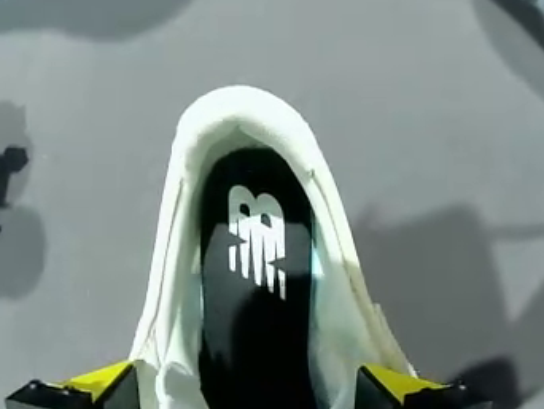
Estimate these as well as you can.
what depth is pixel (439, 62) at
approximately 24.4 cm
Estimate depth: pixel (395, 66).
approximately 24.1 cm
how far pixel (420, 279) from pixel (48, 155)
approximately 29.5 cm
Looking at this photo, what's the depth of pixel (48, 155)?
approximately 22.7 cm
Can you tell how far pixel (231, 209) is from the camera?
approximately 17.6 cm
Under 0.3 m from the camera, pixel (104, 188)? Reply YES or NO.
YES
